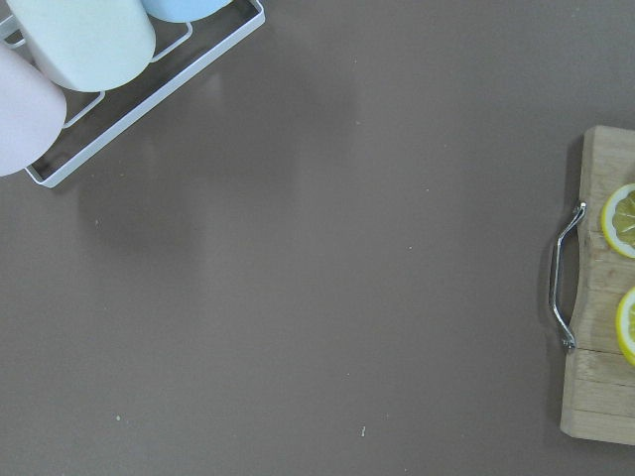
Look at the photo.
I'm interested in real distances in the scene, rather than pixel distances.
1. Measure the straight-line distance from point (469,358) to point (317,58). Answer in a sentence.
I'd say 27.1 centimeters.
2. Need depth of point (29,200) from the camera. Answer in a sentence.
It's 37.2 centimeters away.
3. distance camera point (570,35)
Tell me briefly.
38.3 centimeters, roughly.
4. In this image, is point (317,58) over 17 centimeters away from the camera?
Yes.
5. What's the distance from my viewpoint to point (165,51)? Answer in a sentence.
It's 38.1 centimeters away.
6. Point (132,81) from point (405,91), distance? Answer in a sentence.
The distance is about 22.5 centimeters.
7. Report the depth value at point (405,91). Tell me briefly.
Maybe 37.9 centimeters.
